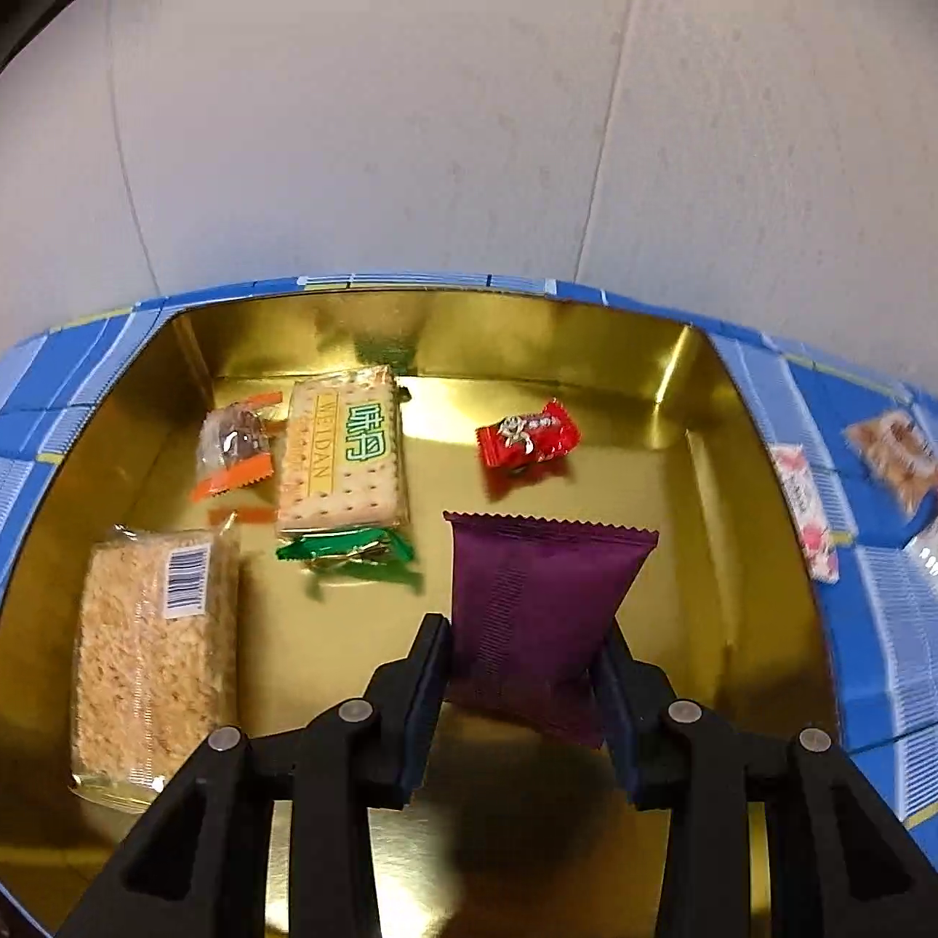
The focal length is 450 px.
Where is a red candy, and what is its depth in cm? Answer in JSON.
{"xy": [530, 438], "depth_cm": 17.8}
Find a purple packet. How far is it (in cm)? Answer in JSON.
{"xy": [539, 589], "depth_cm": 9.6}
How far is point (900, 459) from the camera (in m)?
0.207
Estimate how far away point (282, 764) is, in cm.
6.4
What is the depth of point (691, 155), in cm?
21.8
